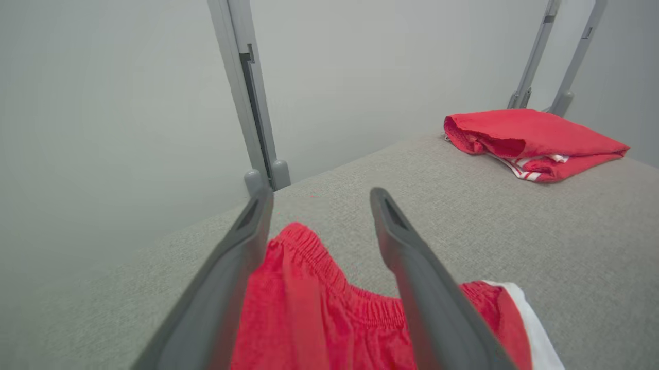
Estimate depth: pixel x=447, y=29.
That's 66.6 centimeters.

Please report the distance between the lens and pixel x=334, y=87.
Around 59.1 centimeters.

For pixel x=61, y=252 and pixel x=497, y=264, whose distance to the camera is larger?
Pixel x=61, y=252 is the more distant one.

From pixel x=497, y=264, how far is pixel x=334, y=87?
They're about 49.2 centimeters apart.

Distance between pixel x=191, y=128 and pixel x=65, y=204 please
Looks like 25.7 centimeters.

